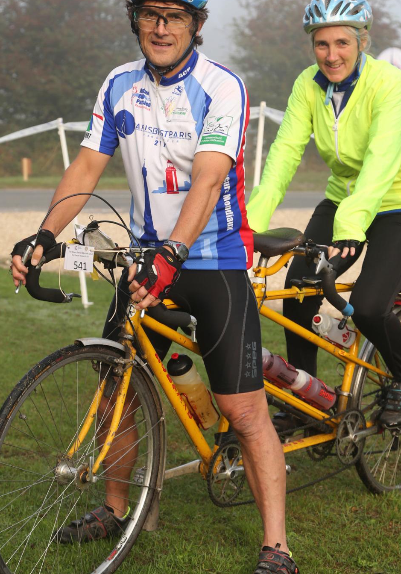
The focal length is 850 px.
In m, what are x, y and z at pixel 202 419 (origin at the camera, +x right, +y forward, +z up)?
(0.01, 3.66, -0.57)

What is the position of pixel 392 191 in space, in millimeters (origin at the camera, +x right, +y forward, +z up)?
(944, 4184, 468)

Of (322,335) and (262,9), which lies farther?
(262,9)

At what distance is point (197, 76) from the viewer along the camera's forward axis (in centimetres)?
323

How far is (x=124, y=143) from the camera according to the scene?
3326 millimetres

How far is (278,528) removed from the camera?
3.45 meters

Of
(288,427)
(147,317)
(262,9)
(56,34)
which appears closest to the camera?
(147,317)

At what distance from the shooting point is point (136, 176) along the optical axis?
328 cm

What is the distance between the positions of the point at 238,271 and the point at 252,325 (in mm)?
220

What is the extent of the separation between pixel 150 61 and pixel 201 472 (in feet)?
5.56

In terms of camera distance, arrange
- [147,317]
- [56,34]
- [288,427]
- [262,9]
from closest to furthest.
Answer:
[147,317] → [288,427] → [56,34] → [262,9]

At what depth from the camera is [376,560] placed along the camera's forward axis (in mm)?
3613

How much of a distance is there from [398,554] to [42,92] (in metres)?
34.1

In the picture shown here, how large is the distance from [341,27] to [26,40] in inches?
1377

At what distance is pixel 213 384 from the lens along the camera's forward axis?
3382 millimetres

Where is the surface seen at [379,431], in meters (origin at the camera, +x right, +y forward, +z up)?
(0.92, 4.35, -0.74)

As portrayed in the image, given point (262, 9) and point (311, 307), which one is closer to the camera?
point (311, 307)

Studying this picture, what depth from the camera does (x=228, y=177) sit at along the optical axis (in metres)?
3.26

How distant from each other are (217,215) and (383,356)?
57.2 inches

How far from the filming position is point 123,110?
129 inches

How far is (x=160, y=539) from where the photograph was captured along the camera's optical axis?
377cm

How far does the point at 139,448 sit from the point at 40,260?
0.98 metres

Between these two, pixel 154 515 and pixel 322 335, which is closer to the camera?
pixel 154 515
